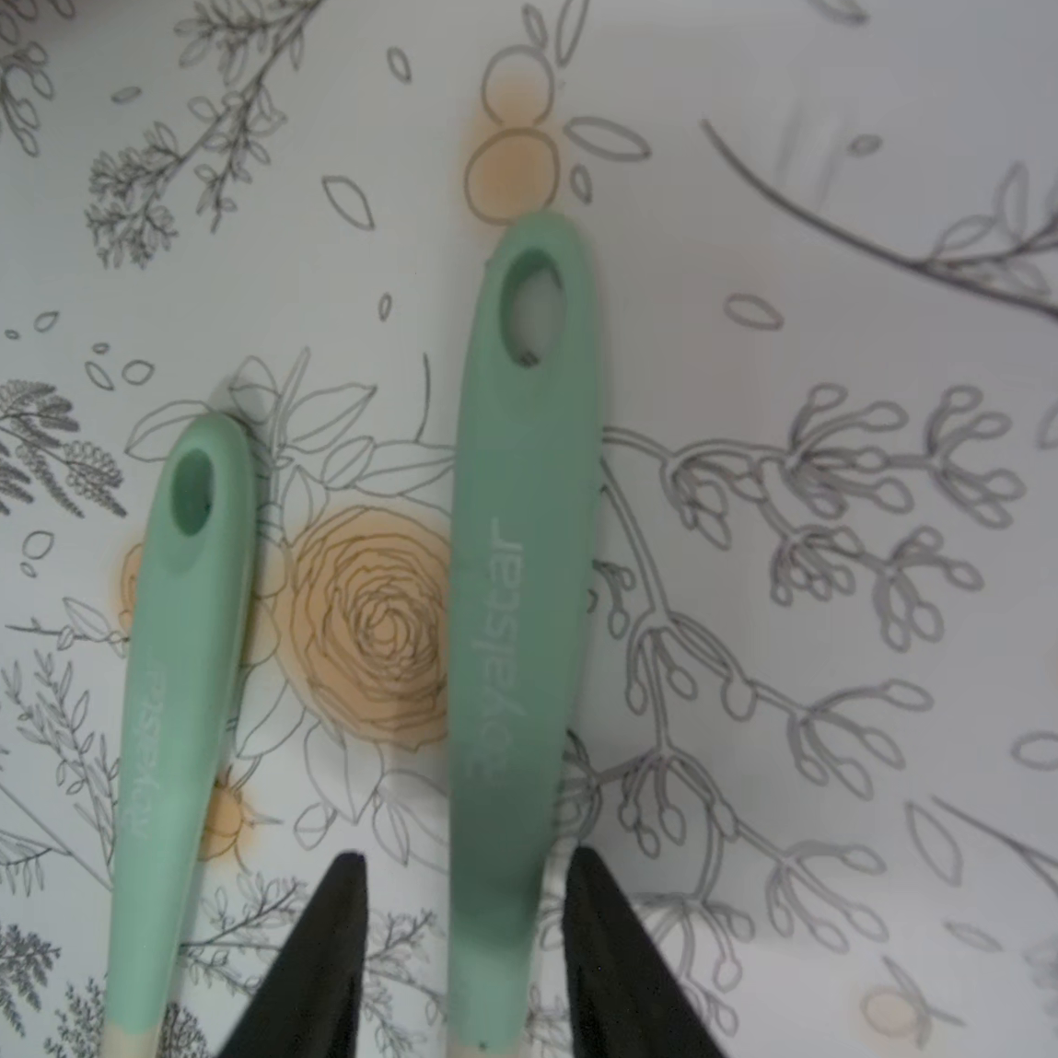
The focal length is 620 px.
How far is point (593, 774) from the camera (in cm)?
9.5
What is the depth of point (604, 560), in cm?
8.9
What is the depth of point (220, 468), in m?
0.096
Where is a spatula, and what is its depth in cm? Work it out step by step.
Pixel: (519, 600)
Edge pixels: (448, 644), (583, 651)
Size in pixels = √((583 - 448)² + (651 - 644)²) = 135 px
True size ≈ 1.9 cm
Distance from the camera = focal length · true size / size in pixels = 620 · 1.9 / 135 = 8.7 cm
